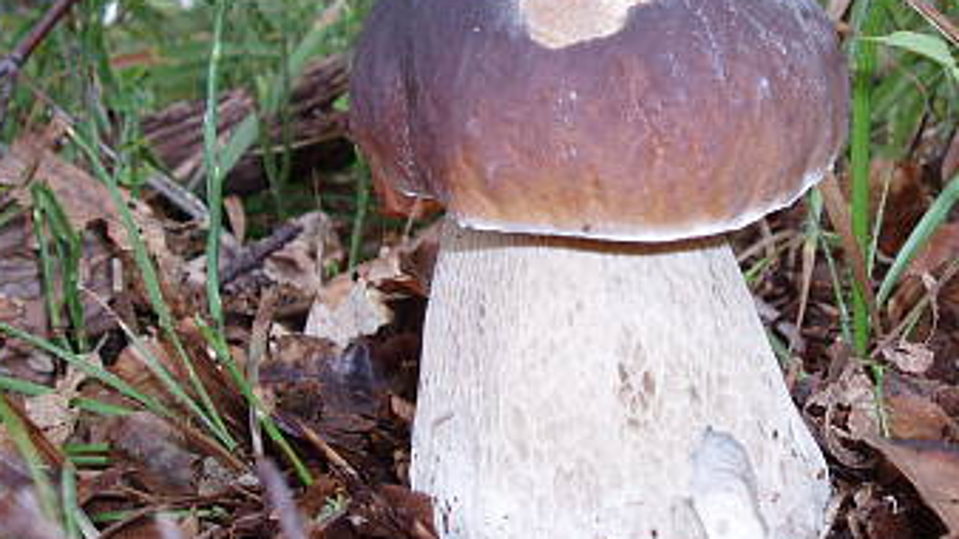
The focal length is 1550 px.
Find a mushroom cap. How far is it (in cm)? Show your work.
Pixel: (600, 72)
Opposite edges: (356, 66), (844, 78)
Size in pixels = sqrt((844 - 356)**2 + (78 - 66)**2) = 488 px
Physical size ~ 9.2 cm
Depth = focal length * physical size / size in pixels = 1550 * 9.2 / 488 = 29.2 cm
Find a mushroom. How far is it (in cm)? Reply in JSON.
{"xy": [602, 242], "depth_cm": 32.5}
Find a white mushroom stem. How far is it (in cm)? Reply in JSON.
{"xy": [608, 424], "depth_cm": 32.1}
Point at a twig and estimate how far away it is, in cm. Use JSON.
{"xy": [29, 43], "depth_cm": 35.9}
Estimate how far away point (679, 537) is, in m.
0.316
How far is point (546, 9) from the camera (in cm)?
29.1
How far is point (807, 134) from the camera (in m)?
0.300
